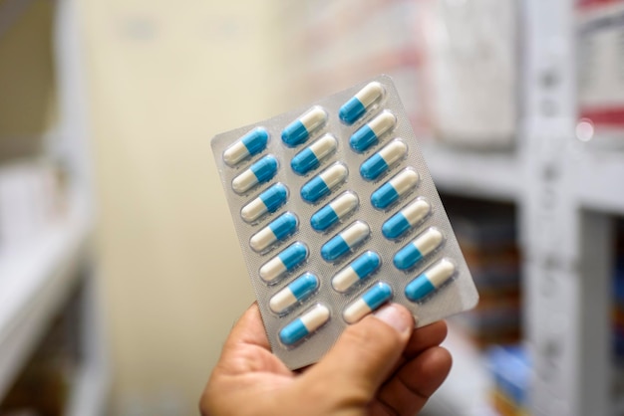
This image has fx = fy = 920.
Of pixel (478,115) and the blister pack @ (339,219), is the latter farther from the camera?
no
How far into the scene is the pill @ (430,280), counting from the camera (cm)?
around 41.4 cm
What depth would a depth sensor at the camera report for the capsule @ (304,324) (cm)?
around 41.9 cm
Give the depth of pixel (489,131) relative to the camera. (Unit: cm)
around 59.9 cm
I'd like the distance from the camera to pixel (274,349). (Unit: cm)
around 42.5 cm
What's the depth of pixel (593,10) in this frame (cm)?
around 47.8 cm
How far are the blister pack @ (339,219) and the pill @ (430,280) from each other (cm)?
around 5.0 cm
